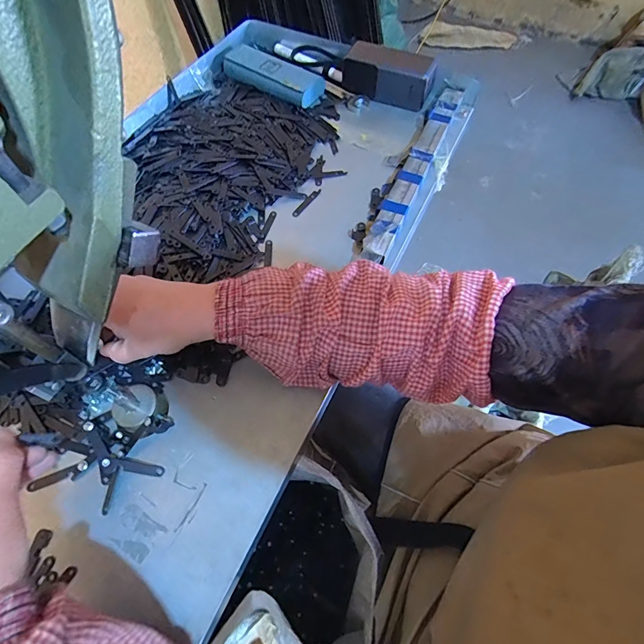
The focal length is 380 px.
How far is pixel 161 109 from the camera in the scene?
0.543 metres

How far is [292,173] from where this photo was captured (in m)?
0.498

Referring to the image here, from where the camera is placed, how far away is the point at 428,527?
444 mm

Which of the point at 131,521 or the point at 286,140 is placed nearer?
the point at 131,521

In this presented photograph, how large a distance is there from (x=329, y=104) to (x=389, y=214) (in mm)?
251

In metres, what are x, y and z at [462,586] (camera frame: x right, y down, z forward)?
(0.113, 0.212, 0.305)

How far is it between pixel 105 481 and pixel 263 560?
16.01 inches

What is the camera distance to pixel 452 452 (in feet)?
1.695

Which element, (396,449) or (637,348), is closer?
(637,348)

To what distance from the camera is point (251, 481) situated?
0.329m

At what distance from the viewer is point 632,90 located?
1.955 meters

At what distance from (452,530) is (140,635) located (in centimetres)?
31.2

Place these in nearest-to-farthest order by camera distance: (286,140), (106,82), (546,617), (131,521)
(106,82) < (546,617) < (131,521) < (286,140)

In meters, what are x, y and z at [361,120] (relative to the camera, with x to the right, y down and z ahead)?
(0.058, -0.299, 0.563)

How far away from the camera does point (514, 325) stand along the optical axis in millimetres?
290

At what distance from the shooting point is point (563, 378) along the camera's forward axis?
26.7 cm

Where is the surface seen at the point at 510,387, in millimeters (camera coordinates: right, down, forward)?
(149, 52, 300)

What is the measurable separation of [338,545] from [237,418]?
42.9cm

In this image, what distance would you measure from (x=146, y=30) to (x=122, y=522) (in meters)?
1.517

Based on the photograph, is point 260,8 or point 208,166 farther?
point 260,8

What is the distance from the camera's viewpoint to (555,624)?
0.206 m

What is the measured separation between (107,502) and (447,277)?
0.354 meters

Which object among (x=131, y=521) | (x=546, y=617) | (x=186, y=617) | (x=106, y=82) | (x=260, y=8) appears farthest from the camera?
(x=260, y=8)
